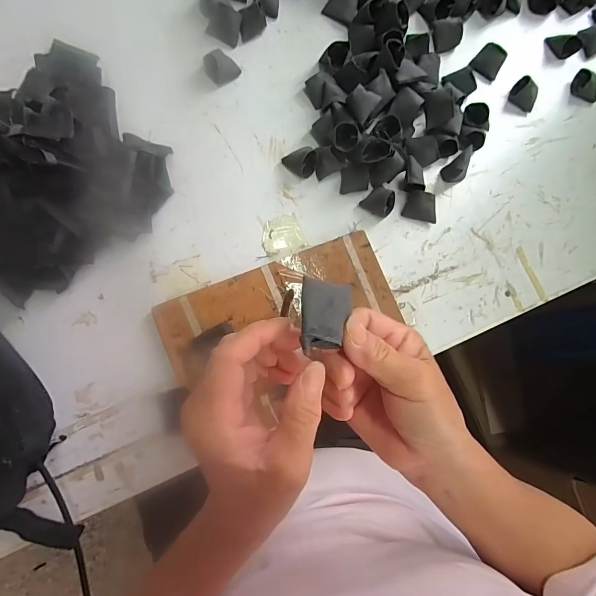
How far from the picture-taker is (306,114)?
1.561 feet

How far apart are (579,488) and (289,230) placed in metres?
0.863

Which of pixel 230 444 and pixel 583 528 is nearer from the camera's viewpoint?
pixel 230 444

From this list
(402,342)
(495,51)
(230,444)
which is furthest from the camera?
(495,51)

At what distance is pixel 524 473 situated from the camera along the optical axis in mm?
925

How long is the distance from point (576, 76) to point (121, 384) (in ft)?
2.482

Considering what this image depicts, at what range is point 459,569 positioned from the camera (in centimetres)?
21.1

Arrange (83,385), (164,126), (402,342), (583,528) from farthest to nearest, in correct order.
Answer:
(164,126) → (83,385) → (583,528) → (402,342)

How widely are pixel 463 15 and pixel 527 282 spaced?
0.396 m

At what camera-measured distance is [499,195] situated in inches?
19.17

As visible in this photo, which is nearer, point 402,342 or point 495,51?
point 402,342

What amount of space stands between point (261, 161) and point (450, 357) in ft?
2.931

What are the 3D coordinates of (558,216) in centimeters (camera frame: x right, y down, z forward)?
(36.2, -11.0, 48.9)

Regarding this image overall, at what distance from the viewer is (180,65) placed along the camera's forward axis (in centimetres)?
47.0

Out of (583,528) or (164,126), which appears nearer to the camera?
(583,528)

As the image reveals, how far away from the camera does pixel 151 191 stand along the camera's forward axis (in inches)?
15.37

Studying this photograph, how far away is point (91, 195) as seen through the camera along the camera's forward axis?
0.347m

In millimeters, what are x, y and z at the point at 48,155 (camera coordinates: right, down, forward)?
(-210, -118, 295)

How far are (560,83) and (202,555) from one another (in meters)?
0.737

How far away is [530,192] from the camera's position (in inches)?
19.45

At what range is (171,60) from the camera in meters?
0.471

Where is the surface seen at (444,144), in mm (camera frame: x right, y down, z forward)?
(193, -200, 468)

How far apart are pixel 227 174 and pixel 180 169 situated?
2.30 inches
